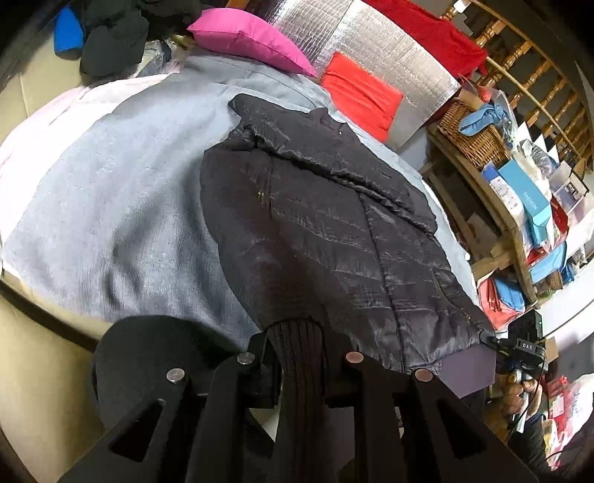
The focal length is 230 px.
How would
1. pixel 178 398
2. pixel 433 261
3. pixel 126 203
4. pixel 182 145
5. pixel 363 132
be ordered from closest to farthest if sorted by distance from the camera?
1. pixel 178 398
2. pixel 126 203
3. pixel 182 145
4. pixel 433 261
5. pixel 363 132

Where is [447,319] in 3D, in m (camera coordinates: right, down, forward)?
(0.227, 0.097, 0.280)

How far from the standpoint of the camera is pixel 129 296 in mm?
148

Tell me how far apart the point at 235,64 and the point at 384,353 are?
0.684 m

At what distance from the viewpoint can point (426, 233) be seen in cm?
45.5

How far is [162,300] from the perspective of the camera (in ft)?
0.533

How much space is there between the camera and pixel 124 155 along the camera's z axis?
0.650 feet

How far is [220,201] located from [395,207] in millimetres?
350

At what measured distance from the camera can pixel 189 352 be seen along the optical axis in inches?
5.59

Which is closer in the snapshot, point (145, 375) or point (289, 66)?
point (145, 375)

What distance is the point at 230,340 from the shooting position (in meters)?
0.167

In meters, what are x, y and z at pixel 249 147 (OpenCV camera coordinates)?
(-0.066, -0.148, 0.286)

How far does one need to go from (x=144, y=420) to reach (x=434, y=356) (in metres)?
0.314

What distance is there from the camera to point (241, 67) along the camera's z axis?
433 millimetres

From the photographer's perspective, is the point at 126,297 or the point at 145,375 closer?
the point at 145,375

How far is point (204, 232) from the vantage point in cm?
20.5

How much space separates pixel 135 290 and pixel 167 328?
0.045 metres
